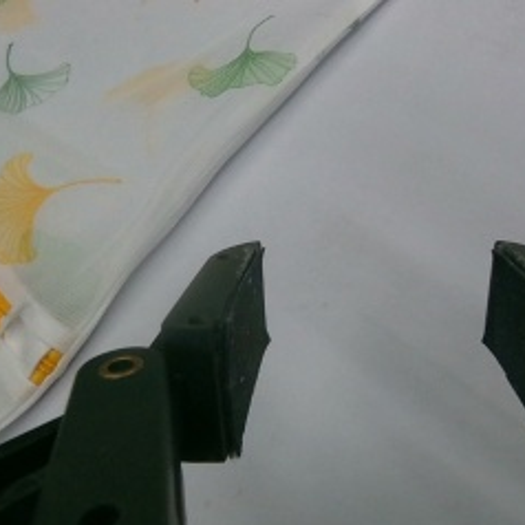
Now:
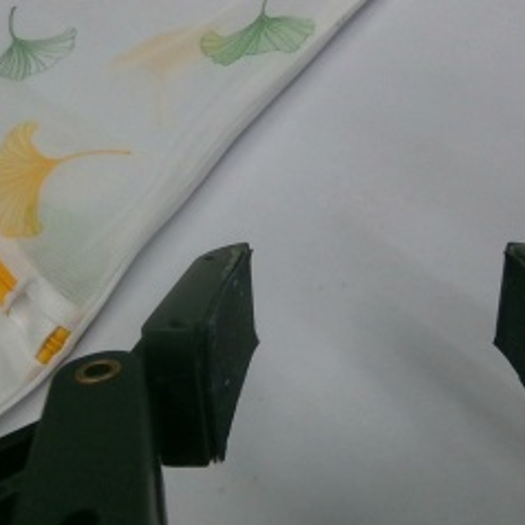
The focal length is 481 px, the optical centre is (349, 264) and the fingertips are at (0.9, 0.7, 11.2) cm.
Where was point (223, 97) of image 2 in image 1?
[210, 127]
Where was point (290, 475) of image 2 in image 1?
[275, 486]
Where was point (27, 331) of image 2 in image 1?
[21, 354]
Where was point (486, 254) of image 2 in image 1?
[473, 260]
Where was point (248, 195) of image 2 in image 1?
[234, 219]
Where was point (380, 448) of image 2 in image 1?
[364, 458]
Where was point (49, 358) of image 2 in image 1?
[42, 379]
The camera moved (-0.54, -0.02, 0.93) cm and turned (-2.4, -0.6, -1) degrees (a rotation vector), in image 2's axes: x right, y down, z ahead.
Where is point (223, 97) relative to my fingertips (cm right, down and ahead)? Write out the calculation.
In image 1: (210, 127)
Lens distortion: small
Without the rotation = (210, 127) rotated by (2.4, 0.6, 1) degrees = (216, 103)
Parallax in x = 216 - 223 = -7 px, too small to triangulate
Depth by eye ≈ 20.7 cm
Right of the camera = (x - centre x) * depth / focal length = (223 - 349) * 20.7 / 481 = -5.4 cm
Down from the camera = (y - centre y) * depth / focal length = (97 - 264) * 20.7 / 481 = -7.2 cm
From the fingertips = (right, down, depth) - fingertips = (-5.4, -7.2, 20.7) - (0.9, 0.7, 11.2) = (-6.3, -7.9, 9.5) cm
Between the fingers? no
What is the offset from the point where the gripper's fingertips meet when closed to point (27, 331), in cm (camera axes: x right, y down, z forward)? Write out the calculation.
In image 1: (21, 354)
Lens distortion: small
Without the rotation = (21, 354) rotated by (2.4, 0.6, 1) degrees = (29, 327)
Parallax in y = 327 - 331 = -4 px, too small to triangulate
Depth by eye ≈ 17.1 cm
Right of the camera ≈ -11.6 cm
Down from the camera ≈ 2.4 cm
From the fingertips = (right, down, depth) - fingertips = (-11.6, 2.4, 17.1) - (0.9, 0.7, 11.2) = (-12.5, 1.7, 5.9) cm
Between the fingers? no
